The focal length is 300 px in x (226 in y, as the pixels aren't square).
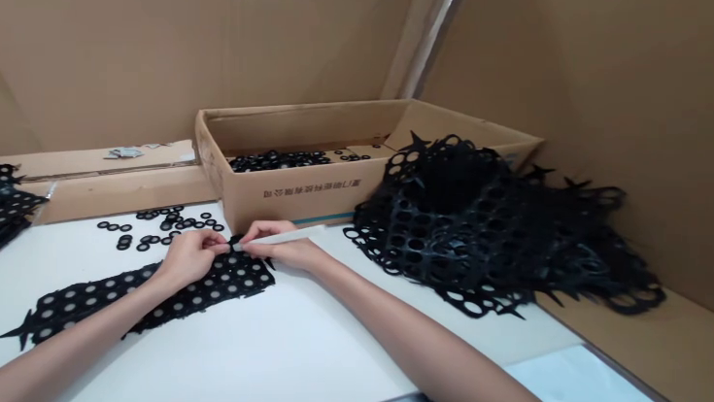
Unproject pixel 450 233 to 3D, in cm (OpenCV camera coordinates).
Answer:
(11.1, 5.4, 46.0)

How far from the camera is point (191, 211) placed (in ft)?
1.55

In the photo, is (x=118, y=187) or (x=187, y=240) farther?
(x=118, y=187)

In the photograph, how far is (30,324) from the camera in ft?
0.81

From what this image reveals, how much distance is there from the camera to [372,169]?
44.4 centimetres

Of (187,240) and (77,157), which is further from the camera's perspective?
(77,157)

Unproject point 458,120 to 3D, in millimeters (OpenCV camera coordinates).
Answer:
(183, -208, 678)

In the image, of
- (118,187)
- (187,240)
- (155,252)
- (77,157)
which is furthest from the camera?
(77,157)

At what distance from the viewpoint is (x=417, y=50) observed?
2.236 ft

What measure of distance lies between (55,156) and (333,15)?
0.72 meters

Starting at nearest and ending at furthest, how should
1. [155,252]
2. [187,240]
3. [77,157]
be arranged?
[187,240]
[155,252]
[77,157]

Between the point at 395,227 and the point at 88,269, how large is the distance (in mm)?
423

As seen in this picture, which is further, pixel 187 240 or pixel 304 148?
pixel 304 148

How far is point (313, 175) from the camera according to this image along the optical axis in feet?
1.31

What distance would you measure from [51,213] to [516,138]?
0.81m

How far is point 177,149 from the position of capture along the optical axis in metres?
0.66

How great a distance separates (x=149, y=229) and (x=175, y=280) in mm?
182

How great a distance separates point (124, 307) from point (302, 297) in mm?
202

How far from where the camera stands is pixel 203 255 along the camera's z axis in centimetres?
33.3

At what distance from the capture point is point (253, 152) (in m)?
0.63

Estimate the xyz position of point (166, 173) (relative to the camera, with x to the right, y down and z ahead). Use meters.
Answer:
(-0.387, -0.075, 0.550)

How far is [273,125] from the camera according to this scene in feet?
1.94

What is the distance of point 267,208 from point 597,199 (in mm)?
457
